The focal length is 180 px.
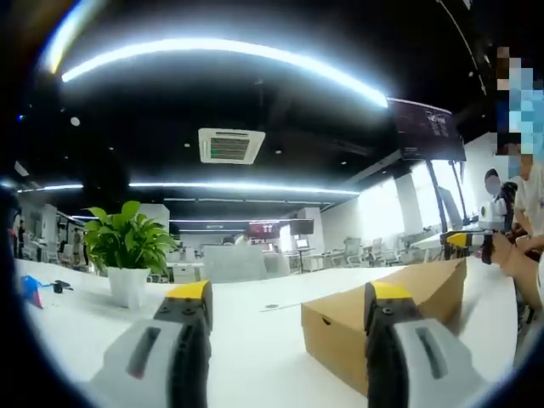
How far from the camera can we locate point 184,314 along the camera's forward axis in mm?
65

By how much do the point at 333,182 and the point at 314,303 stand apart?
16.104 feet

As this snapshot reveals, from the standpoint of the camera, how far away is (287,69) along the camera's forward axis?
1.60 meters

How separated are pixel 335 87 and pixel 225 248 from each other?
225.9 centimetres

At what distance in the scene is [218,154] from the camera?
8.611ft

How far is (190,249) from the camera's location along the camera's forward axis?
4388 mm

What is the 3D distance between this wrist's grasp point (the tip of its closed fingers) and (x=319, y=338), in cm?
13.9

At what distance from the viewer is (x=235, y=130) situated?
2.16 m

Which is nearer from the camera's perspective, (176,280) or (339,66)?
(339,66)

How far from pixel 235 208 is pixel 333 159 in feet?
11.20

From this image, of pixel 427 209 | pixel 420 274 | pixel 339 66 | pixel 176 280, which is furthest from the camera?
pixel 427 209

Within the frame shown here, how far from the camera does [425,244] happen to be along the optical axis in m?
1.67

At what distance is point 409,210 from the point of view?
380.3 cm

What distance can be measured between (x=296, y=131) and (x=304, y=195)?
2843 millimetres

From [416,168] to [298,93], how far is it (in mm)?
3678

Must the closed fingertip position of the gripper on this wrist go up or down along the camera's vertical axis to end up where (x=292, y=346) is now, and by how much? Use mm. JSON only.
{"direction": "down", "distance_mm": 192}

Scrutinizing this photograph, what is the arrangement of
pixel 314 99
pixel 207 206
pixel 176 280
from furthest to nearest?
1. pixel 207 206
2. pixel 176 280
3. pixel 314 99

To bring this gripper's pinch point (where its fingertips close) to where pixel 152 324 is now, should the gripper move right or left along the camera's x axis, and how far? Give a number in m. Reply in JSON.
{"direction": "left", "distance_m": 0.056}

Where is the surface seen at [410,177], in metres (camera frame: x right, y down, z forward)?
(3.320, -0.762, 3.792)

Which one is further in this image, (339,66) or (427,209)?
(427,209)

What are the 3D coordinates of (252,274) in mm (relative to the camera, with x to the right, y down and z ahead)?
(-224, 488, 1192)

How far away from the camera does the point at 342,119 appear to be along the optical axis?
252.0 centimetres

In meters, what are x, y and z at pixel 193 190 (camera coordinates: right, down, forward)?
(-2.360, -0.401, 4.200)

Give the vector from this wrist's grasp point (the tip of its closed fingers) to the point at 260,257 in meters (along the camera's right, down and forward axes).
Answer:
(-0.174, 0.332, 1.155)

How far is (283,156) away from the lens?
3406 mm

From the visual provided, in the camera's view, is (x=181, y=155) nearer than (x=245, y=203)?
Yes

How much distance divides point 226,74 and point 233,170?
7.229 feet
